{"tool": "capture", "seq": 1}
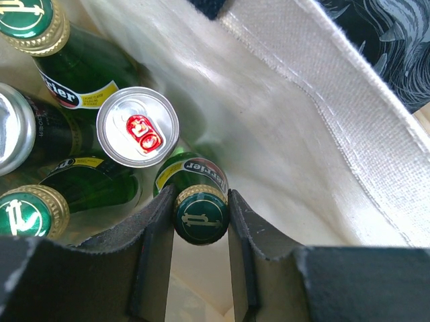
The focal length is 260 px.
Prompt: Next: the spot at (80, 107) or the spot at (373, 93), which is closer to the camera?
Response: the spot at (373, 93)

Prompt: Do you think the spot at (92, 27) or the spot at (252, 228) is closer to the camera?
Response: the spot at (252, 228)

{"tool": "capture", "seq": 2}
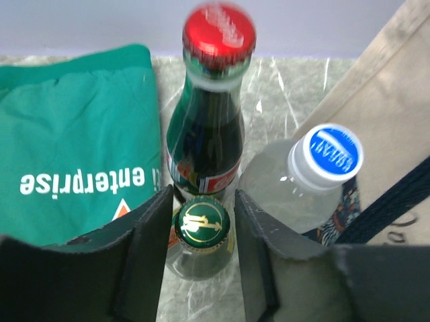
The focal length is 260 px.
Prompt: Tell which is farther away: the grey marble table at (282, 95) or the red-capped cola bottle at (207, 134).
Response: the grey marble table

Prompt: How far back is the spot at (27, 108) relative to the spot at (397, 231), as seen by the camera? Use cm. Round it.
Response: 16 cm

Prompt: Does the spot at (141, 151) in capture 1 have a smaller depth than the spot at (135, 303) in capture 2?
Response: no

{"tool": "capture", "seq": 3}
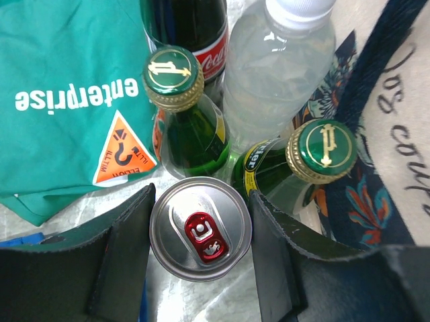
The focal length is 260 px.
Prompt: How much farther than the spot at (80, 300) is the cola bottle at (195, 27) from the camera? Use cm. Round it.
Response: 8 cm

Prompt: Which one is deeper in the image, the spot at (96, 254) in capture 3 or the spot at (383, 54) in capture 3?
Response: the spot at (383, 54) in capture 3

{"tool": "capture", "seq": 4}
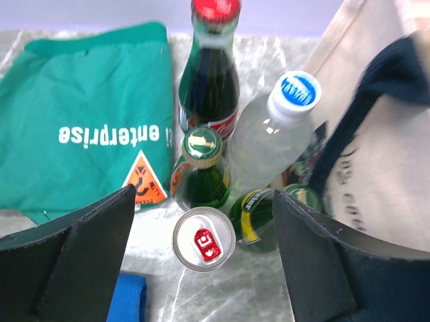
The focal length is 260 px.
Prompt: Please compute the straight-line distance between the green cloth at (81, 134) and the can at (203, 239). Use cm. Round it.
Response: 21 cm

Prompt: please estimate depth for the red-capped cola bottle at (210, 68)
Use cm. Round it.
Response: 18 cm

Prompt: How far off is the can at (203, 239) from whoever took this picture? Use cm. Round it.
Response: 21 cm

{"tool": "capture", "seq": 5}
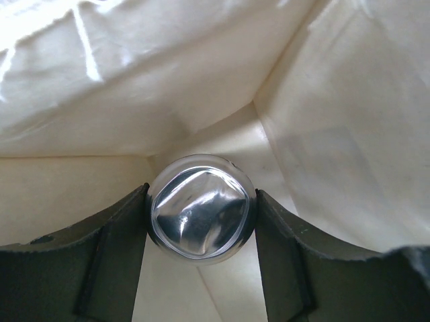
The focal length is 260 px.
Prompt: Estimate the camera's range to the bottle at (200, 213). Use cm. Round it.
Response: 12 cm

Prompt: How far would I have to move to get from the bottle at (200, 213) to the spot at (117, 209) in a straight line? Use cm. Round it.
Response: 4 cm

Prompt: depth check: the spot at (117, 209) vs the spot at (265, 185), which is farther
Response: the spot at (265, 185)

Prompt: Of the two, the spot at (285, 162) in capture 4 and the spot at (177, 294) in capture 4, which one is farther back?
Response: the spot at (177, 294) in capture 4

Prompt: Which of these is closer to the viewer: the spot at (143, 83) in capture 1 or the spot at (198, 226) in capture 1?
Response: the spot at (198, 226) in capture 1

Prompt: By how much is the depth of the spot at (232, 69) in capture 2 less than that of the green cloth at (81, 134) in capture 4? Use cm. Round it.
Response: 22 cm

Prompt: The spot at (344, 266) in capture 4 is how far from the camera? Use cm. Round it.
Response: 7 cm

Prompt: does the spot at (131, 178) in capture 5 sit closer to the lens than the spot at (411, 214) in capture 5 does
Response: no

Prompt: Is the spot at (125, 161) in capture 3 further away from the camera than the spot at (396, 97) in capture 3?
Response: yes

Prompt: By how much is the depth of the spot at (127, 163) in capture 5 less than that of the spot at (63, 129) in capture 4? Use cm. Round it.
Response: 10 cm

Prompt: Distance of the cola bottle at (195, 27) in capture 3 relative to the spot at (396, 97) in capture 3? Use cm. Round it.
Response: 11 cm

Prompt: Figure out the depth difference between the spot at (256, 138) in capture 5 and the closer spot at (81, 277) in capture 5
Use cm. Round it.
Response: 20 cm

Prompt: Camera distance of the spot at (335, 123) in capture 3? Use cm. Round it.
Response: 11 cm

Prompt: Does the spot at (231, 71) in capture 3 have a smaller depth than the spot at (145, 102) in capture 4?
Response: yes

